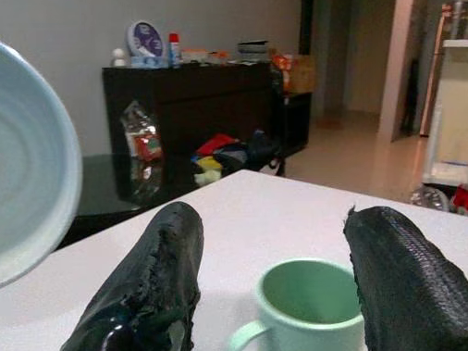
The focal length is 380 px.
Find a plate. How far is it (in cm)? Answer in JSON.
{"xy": [16, 145], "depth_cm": 21.3}
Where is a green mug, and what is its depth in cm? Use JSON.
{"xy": [308, 329], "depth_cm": 23.8}
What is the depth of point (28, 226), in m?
0.209
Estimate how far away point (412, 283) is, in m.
0.066
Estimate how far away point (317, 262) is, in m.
0.295
